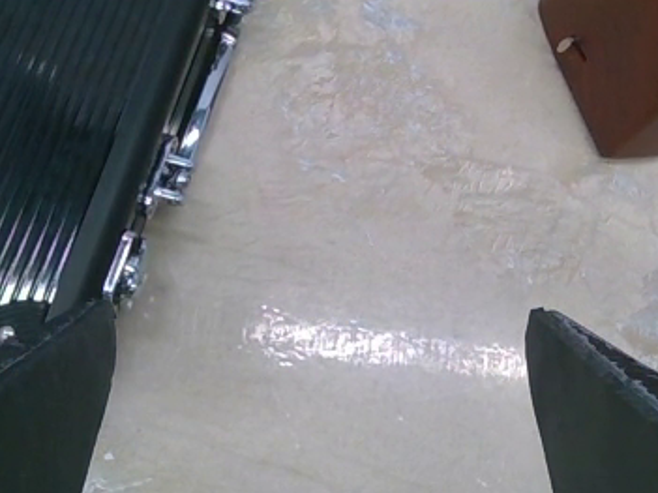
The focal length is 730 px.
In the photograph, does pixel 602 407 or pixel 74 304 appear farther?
pixel 74 304

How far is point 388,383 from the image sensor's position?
33.8 cm

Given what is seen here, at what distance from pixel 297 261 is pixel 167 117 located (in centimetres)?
9.1

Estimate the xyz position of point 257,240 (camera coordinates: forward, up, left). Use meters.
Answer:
(0.342, 0.003, 0.033)

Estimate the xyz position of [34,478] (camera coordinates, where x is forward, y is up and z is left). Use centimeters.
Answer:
(11.4, -3.5, 4.4)

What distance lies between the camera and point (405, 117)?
1.216ft

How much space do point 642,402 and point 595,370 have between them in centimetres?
1.5

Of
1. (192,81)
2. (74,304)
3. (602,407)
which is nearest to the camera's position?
(602,407)

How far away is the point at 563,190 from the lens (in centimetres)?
37.8

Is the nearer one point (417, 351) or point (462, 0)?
point (417, 351)

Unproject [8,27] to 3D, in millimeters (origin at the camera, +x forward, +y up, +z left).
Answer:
(280, 85, 123)

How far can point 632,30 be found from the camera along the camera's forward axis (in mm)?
338

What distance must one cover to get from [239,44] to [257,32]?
1.2 cm

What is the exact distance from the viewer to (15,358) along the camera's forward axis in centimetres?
11.1

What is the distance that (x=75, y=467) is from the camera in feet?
0.43

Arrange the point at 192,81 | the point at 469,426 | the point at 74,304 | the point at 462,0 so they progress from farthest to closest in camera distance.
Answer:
the point at 462,0, the point at 469,426, the point at 192,81, the point at 74,304

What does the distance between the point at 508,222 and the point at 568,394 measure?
0.26 m

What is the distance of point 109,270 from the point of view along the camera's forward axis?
271 mm

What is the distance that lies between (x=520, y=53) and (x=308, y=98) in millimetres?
124

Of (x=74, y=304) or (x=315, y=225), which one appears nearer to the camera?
(x=74, y=304)

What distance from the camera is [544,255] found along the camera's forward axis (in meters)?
0.37

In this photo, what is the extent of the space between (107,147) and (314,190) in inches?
4.22

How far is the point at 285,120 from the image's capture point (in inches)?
14.10
